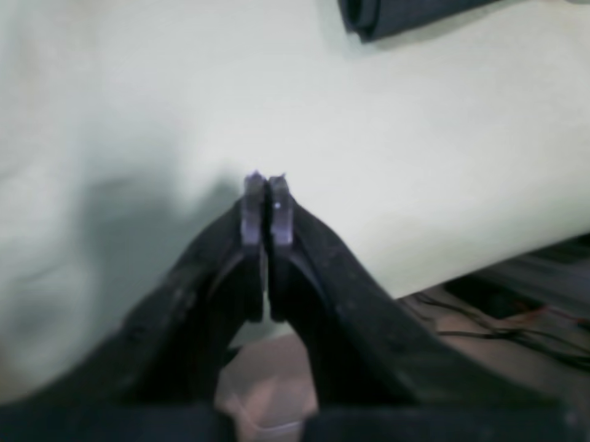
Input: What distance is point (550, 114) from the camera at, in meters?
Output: 0.191 m.
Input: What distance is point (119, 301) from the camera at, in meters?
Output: 0.156 m.
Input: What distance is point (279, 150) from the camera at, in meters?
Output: 0.163 m.
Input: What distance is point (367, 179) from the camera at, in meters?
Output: 0.174 m.
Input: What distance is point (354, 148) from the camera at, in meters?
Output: 0.171 m.
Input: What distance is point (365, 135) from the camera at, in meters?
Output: 0.171 m.
